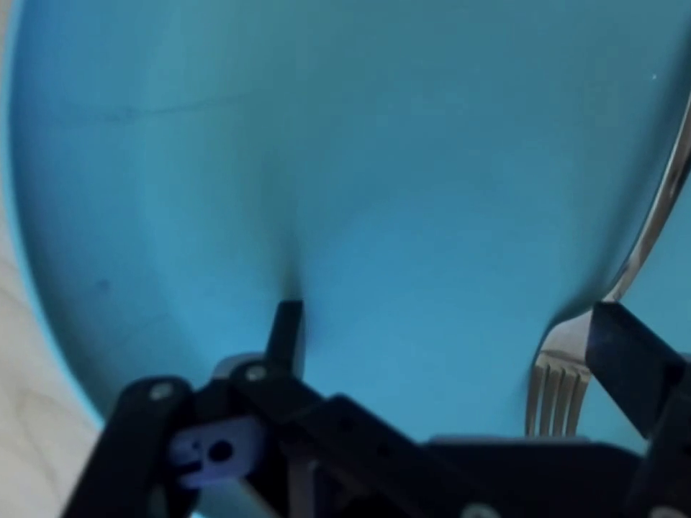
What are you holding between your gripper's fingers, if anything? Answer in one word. Nothing
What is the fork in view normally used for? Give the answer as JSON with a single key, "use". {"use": "eating food"}
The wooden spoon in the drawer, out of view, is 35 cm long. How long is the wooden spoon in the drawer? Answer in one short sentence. The wooden spoon is 35 cm long.
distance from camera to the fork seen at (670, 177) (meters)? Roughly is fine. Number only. 0.17
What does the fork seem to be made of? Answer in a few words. Shiny metal
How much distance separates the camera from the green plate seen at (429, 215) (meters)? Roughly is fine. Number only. 0.16
